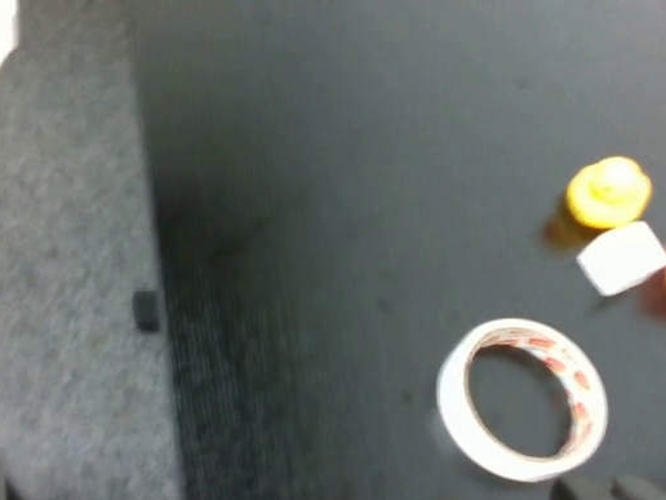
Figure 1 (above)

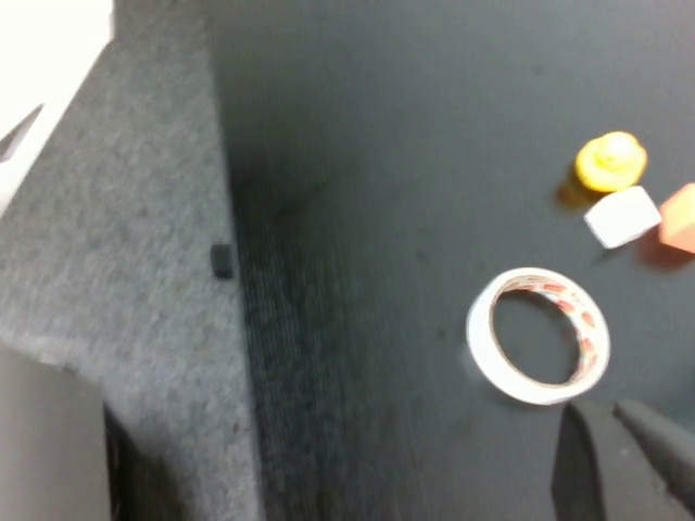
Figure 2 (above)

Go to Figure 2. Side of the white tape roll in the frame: right.
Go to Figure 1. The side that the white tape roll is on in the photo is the right.
